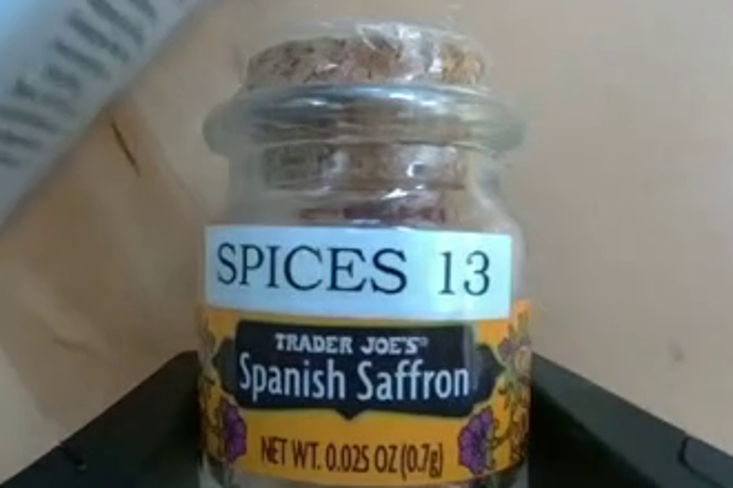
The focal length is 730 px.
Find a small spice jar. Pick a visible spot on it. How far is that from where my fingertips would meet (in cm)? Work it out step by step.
Where the fingertips would meet: at (368, 389), depth ~ 10.9 cm
Small spice jar: at (367, 347), depth ~ 7.5 cm
Ahead = object depth - fingertip depth = 7.5 - 10.9 = -3.4 cm
Right of the fingertips ~ -0.3 cm
Down from the fingertips ~ -1.0 cm
Distance = sqrt(ahead**2 + right**2 + down**2) = sqrt((-3.4)**2 + (-0.3)**2 + (-1.0)**2) = 3.6 cm
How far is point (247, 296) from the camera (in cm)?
7.8
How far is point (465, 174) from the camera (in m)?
0.079
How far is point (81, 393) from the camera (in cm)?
12.5
